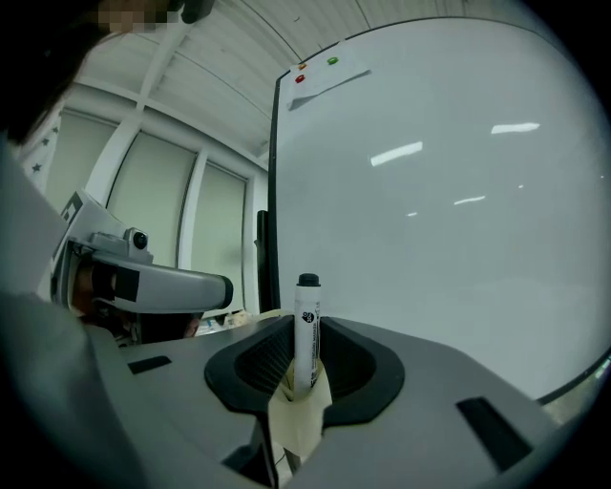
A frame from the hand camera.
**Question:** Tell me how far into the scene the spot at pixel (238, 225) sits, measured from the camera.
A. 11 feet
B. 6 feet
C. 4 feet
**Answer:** B

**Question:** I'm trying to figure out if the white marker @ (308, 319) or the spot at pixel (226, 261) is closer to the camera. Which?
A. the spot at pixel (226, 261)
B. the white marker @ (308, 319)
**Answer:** B

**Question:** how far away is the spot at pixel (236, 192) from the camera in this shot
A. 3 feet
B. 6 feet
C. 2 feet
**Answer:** B

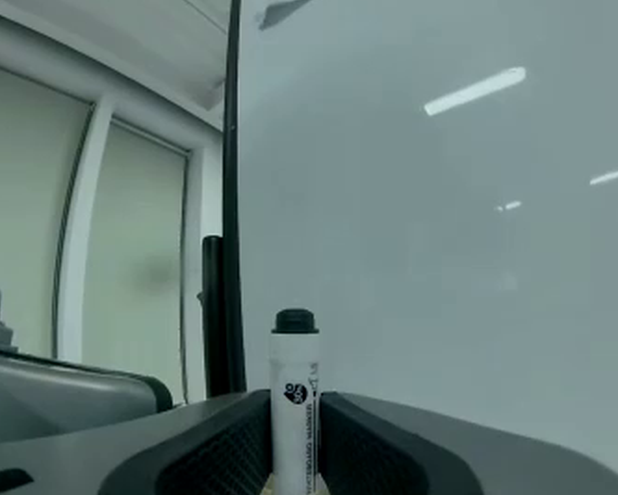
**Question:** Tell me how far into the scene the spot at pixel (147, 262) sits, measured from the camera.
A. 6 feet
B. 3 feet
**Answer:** A

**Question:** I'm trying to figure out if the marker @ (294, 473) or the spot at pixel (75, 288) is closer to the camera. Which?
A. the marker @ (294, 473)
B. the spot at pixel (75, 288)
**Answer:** A

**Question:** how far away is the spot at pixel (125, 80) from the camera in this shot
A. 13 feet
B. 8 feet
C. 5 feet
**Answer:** C

